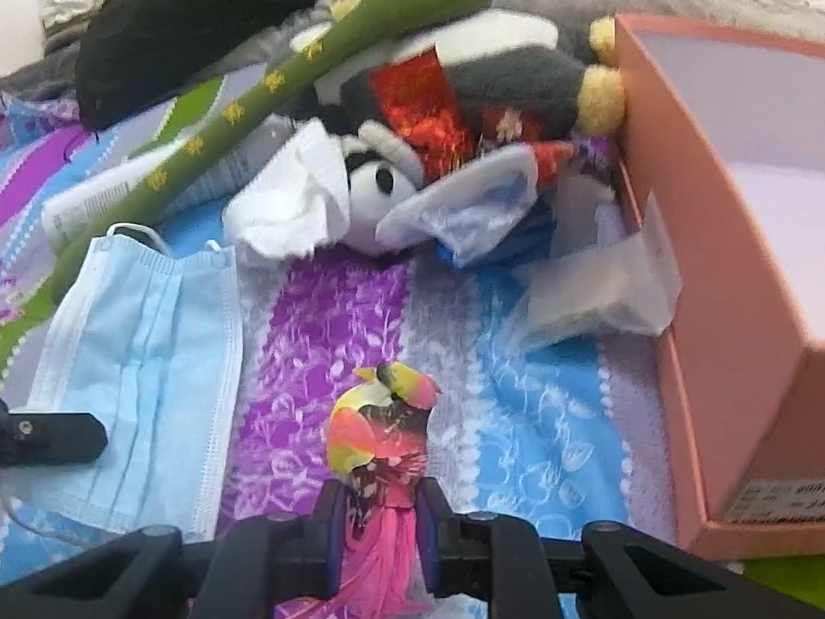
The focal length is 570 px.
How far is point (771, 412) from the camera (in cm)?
12.7
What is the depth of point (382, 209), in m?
0.318
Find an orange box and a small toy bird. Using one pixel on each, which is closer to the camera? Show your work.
Orange box: pixel (807, 177), depth ≈ 34.8 cm
Small toy bird: pixel (376, 424), depth ≈ 15.7 cm
Depths: 15.7 < 34.8
Closer: small toy bird
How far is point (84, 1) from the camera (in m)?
1.418
